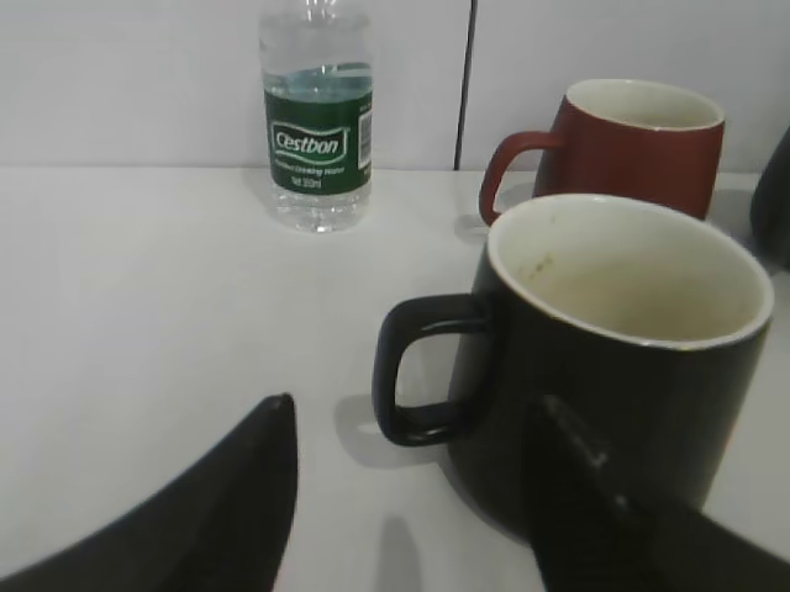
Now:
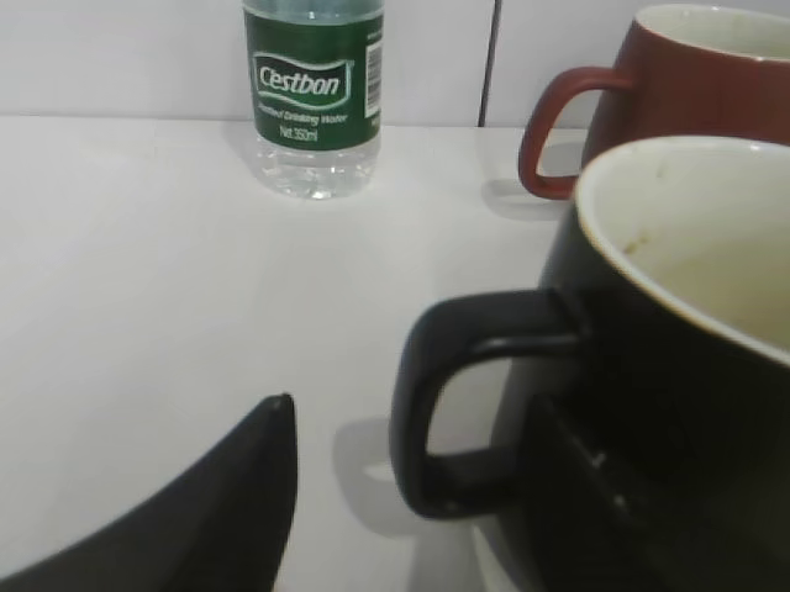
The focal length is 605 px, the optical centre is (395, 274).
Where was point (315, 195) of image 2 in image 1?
[318, 229]
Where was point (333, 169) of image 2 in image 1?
[334, 209]
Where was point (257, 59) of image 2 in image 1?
[274, 127]
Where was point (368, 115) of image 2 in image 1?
[361, 167]
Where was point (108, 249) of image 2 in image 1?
[159, 274]
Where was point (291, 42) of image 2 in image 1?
[301, 114]
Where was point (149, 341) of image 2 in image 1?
[198, 341]
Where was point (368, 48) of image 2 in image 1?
[360, 117]
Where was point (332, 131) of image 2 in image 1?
[333, 180]
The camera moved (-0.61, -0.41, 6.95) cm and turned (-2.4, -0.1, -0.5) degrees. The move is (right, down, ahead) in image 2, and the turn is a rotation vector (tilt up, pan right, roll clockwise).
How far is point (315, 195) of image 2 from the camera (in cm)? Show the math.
Match in image 1: (318, 229)
Lens distortion: small
With the camera's turn undone = (318, 229) rotated by (2.4, 0.1, 0.5) degrees = (319, 203)
Disparity in y = 203 - 195 = 8 px, too small to triangulate
Depth by eye ≈ 28.2 cm
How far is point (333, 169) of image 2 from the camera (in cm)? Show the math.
Match in image 1: (334, 209)
Lens distortion: small
With the camera's turn undone = (334, 209) rotated by (2.4, 0.1, 0.5) degrees = (335, 183)
Disparity in y = 183 - 169 = 14 px
Pixels from centre = 183 - 274 = -91 px
Depth = (focal length * move down - pixels from centre * move ahead) / disparity = (605 * (-0.41) - (-91) * 6.95) / 14 = (-248.05 - (-632.45)) / 14 = 384.4 / 14 = 27.5 cm
